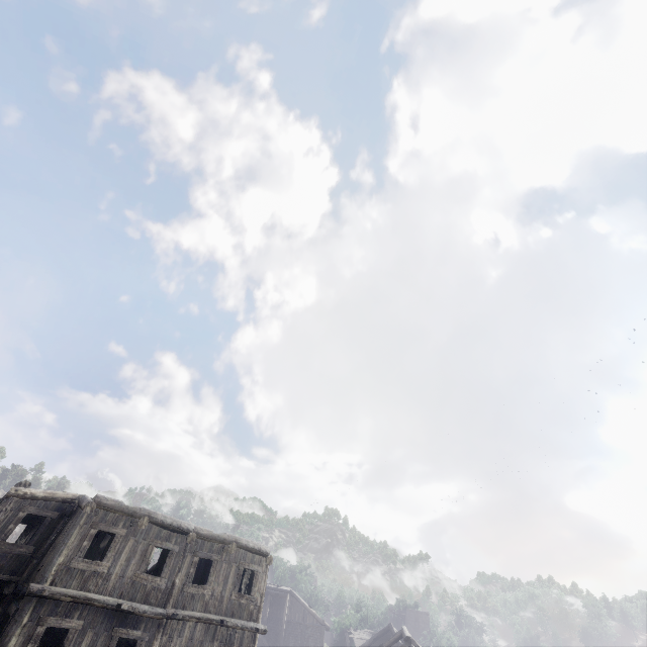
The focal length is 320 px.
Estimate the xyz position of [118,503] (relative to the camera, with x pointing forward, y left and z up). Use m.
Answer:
(13.24, 8.38, -7.39)

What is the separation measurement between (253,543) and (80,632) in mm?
7131

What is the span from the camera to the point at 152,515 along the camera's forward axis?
546 inches

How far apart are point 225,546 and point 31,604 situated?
22.8 feet

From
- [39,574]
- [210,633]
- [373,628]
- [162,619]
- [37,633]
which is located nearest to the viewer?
[37,633]

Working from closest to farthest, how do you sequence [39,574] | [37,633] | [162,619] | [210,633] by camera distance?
[37,633], [39,574], [162,619], [210,633]

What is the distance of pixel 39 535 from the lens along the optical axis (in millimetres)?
12852

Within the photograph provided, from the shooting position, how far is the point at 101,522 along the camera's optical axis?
12.7m

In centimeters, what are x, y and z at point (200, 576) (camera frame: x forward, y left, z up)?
(1600, 607, -1252)

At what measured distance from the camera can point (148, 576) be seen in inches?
504

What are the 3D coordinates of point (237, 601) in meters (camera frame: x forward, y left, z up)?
(14.57, 3.89, -12.50)

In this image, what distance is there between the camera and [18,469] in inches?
2736

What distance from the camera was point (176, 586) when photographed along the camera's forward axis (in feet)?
43.8

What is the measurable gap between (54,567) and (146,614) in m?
3.79

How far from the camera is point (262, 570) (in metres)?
16.0

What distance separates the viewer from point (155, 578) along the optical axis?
42.4 ft

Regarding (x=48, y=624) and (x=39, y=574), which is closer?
(x=48, y=624)

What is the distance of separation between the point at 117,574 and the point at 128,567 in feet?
1.30

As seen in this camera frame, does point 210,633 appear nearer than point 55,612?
No

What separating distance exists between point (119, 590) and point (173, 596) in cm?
214

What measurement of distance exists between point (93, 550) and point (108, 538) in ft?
2.25

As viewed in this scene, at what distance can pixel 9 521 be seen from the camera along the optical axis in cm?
1250
